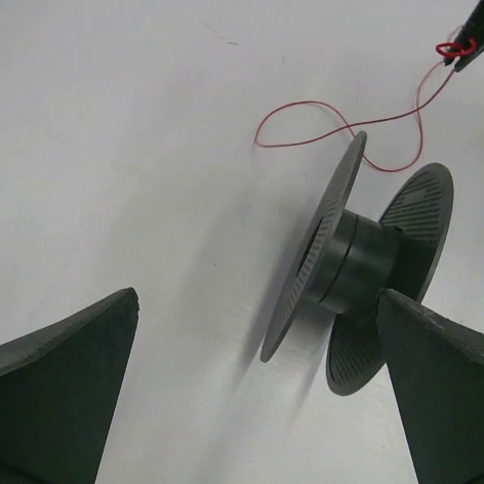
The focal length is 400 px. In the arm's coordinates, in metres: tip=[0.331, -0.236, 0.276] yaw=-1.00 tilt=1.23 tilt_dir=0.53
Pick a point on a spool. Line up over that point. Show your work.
Spool: pixel (352, 255)
Going straight down, the gripper lands at: (227, 360)
Gap right in the picture ≈ 0.084 m
Gap up in the picture ≈ 0.064 m
Picture right, in the arm's axes = (cos(yaw), sin(yaw)) = (cos(-1.00), sin(-1.00)) = (0.540, -0.841)
Picture up, in the arm's axes = (-sin(yaw), cos(yaw)) = (0.841, 0.540)
Move = gap right * picture right + gap up * picture up = 0.084 * (0.540, -0.841) + 0.064 * (0.841, 0.540) = (0.099, -0.036) m
New position = tip + move = (0.331, -0.236) + (0.099, -0.036) = (0.430, -0.272) m
Length of the move = sqrt(0.099^2 + (-0.036)^2) = 0.105 m
Lined up already (within 0.02 m)? 0.105 >= 0.02, so no
